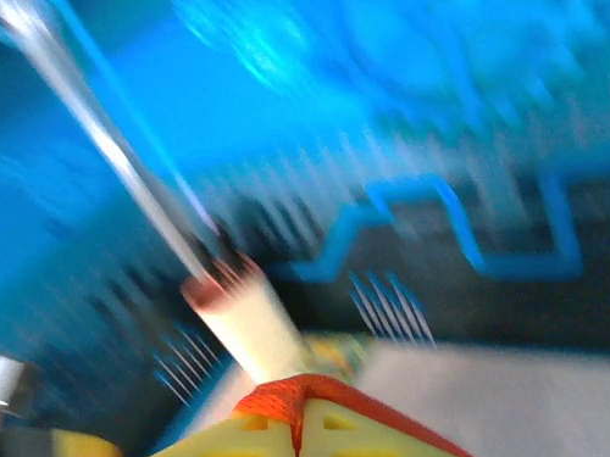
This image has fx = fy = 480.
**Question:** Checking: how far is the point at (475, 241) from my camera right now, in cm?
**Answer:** About 62.5 cm.

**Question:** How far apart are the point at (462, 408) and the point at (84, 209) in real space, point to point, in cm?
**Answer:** About 68.7 cm.

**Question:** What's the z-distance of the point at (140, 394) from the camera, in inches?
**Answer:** About 34.2 in.

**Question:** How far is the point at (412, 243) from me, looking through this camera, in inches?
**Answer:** About 26.8 in.

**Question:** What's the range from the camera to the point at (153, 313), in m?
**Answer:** About 0.903 m.

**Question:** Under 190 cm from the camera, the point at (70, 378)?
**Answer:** Yes.

